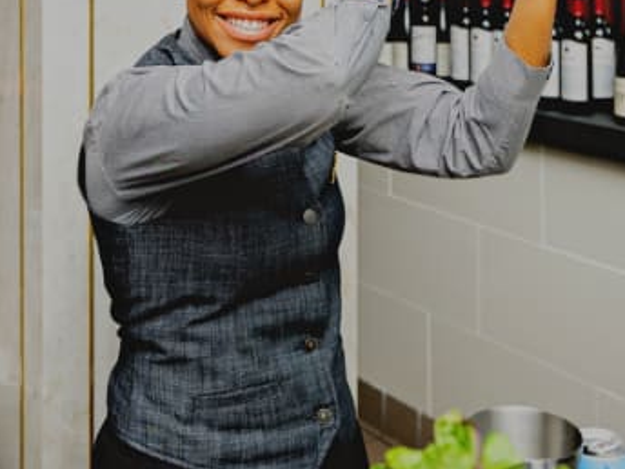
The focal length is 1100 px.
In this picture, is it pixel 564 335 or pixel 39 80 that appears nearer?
pixel 39 80

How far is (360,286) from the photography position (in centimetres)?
362

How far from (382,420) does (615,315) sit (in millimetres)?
1093

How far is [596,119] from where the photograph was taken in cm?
272

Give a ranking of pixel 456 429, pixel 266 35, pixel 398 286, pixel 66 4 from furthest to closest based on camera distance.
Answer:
1. pixel 398 286
2. pixel 66 4
3. pixel 266 35
4. pixel 456 429

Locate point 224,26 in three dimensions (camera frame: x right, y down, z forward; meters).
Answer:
(-0.11, -0.25, 1.32)

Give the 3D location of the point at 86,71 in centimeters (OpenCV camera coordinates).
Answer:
(-36, -26, 175)

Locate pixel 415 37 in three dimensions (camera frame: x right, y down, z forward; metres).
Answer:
(0.30, -0.58, 3.25)

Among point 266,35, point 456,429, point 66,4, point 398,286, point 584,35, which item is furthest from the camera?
point 398,286

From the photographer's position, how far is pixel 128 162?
3.93ft

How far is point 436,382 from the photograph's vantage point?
11.0 feet

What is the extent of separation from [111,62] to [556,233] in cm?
150

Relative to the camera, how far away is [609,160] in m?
2.70

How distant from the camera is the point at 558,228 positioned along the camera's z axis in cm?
288

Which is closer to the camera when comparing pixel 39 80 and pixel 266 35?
pixel 266 35

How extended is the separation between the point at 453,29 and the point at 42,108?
5.53 ft

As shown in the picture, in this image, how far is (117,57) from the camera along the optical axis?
69.8 inches

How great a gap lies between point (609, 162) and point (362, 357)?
4.09 feet

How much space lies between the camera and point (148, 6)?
1797 millimetres

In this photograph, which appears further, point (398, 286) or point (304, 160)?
point (398, 286)

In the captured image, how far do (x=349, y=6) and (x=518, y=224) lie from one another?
193cm

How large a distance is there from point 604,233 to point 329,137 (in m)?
1.44

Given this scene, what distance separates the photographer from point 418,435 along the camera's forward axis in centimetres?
346
